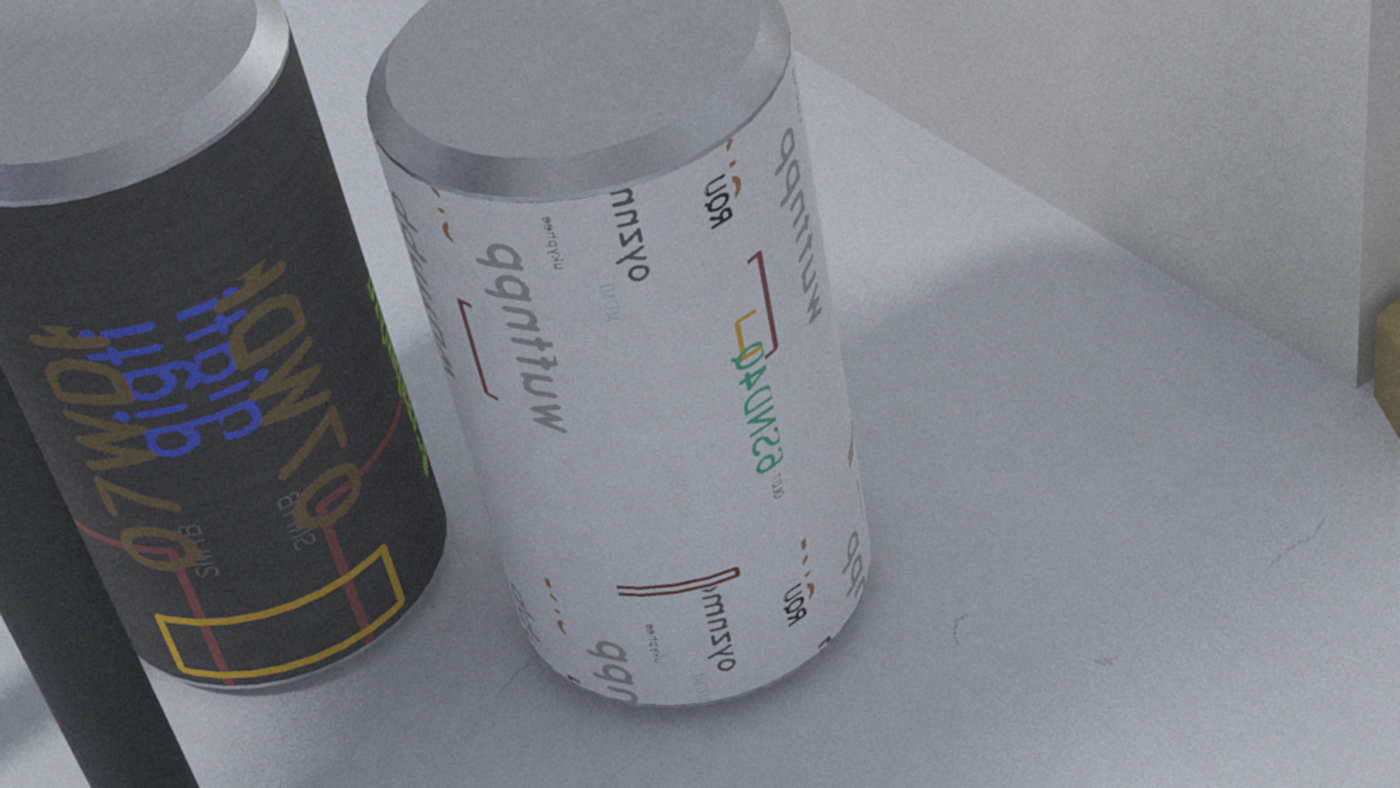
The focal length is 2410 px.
**Question:** I'd like the distance from the camera to the spot at pixel x=231, y=385.
**Answer:** about 39.4cm

**Question:** Estimate the true distance between the spot at pixel x=308, y=135 and the spot at pixel x=997, y=46.
**Answer:** about 16.7cm

**Question:** The can at x=634, y=329 or the spot at pixel x=997, y=46, farther from camera?
**Answer:** the spot at pixel x=997, y=46

**Question:** I'd like the distance from the camera to the spot at pixel x=1239, y=73.
**Answer:** about 43.7cm

**Question:** What's the distance to the spot at pixel x=308, y=135 from the camera position?
**Answer:** about 39.2cm

